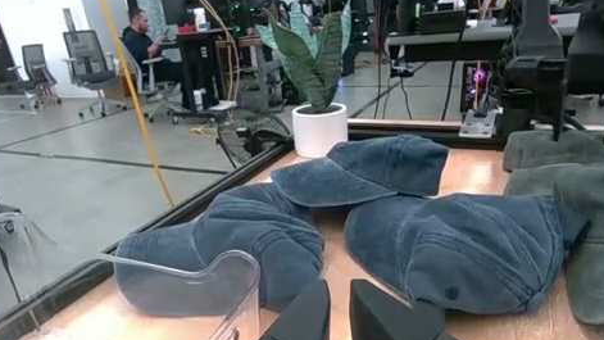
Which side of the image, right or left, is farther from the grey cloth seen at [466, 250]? left
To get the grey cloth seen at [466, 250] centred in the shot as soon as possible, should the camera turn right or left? right
